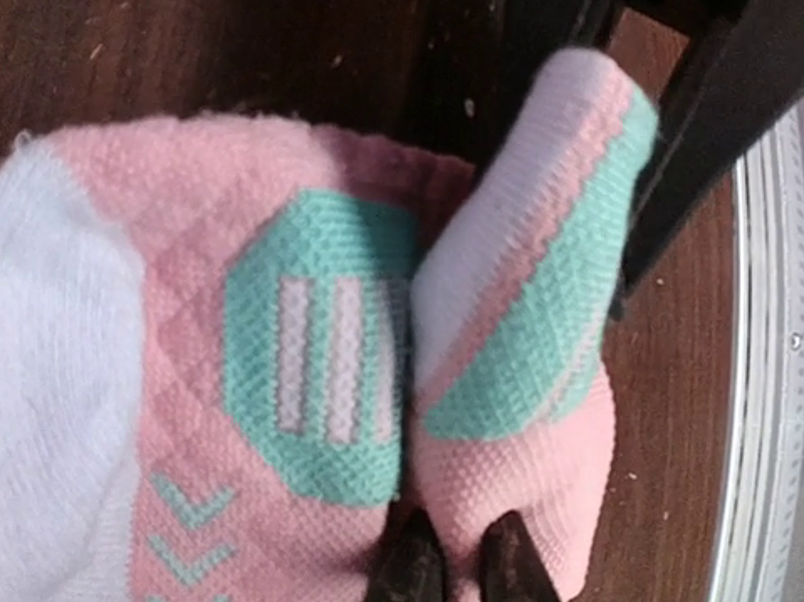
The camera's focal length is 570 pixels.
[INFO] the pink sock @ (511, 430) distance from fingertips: 3.4cm.
